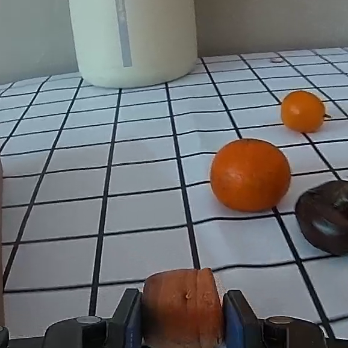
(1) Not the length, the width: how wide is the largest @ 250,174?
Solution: 4.2 centimeters
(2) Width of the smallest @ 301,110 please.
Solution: 3.4 centimeters
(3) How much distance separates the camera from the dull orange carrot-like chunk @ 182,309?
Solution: 13.7 centimeters
